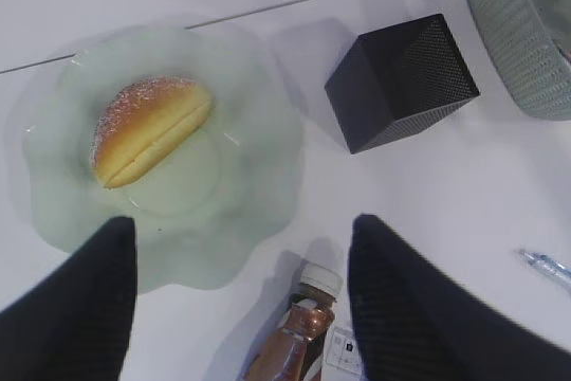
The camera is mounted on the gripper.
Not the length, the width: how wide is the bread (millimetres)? 62mm.
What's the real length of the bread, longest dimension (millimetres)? 107mm.
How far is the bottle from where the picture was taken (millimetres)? 379mm.
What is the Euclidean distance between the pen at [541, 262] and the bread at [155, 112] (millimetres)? 358mm.
